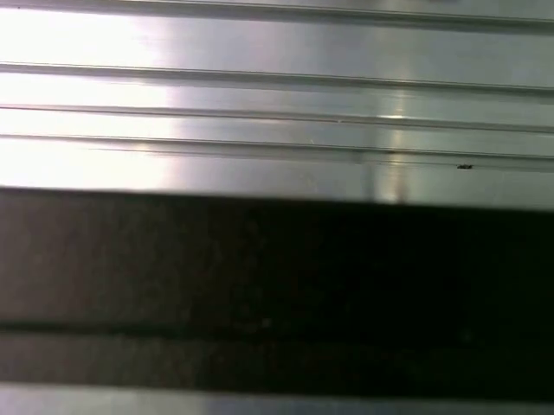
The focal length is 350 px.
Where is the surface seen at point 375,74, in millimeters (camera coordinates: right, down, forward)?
(57, -78, 196)

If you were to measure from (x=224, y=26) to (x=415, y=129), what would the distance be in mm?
126

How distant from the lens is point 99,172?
0.20 meters

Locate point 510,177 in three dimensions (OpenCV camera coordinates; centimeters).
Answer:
(13.9, -2.0, 20.1)

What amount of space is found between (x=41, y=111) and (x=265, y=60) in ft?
0.44

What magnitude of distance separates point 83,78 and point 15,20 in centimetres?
4.8

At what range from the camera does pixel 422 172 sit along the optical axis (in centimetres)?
20.1

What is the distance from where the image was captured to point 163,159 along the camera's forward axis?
0.658 feet

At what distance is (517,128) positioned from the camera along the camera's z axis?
19.9 centimetres

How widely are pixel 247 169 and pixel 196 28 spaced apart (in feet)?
0.28

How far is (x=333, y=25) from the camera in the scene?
0.20 m

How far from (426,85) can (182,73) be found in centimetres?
14.1

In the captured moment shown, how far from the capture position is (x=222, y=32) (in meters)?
0.19

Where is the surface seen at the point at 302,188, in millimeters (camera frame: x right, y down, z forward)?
(16, -13, 199)

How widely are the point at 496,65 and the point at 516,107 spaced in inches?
1.07

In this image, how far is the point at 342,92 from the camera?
0.649ft

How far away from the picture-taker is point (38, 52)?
0.19 metres

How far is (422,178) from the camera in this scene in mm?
201
